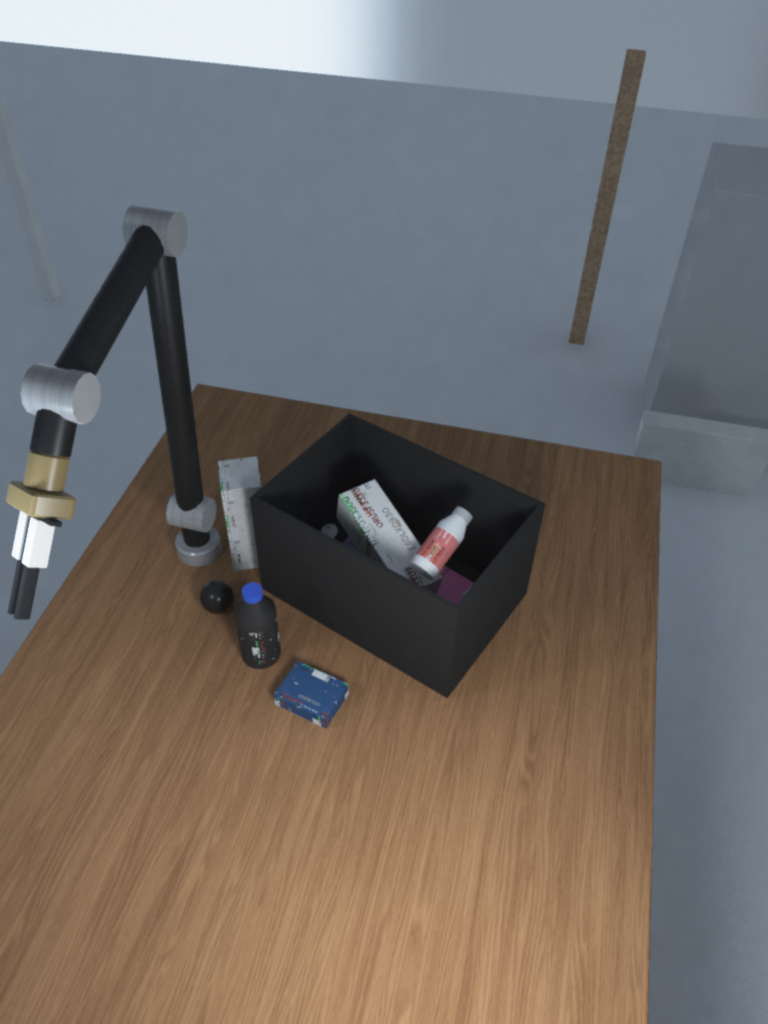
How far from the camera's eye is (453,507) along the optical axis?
144.2cm

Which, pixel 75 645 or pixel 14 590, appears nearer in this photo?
pixel 14 590

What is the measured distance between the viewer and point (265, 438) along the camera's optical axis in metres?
1.757

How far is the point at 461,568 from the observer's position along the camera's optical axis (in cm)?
150.9

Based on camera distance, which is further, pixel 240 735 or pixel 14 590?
pixel 240 735

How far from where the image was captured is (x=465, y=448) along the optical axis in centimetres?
174.4

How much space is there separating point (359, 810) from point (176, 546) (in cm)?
57.6

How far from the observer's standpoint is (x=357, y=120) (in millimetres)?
4752

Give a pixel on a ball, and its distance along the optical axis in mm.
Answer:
[216,597], 1394 mm

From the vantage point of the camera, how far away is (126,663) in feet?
4.460

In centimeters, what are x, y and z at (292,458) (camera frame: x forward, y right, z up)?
(171.4, -18.5, 10.8)

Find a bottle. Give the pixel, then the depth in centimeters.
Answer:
(441, 543), 126.7 centimeters

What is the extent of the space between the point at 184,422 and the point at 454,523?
448mm

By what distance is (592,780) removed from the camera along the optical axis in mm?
1229

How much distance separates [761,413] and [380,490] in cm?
176.9

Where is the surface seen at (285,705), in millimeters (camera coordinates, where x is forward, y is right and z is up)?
(1295, -150, -296)

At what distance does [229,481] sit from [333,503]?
23.4cm

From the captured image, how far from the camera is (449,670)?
4.167 feet

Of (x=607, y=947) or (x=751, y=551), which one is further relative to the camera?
(x=751, y=551)
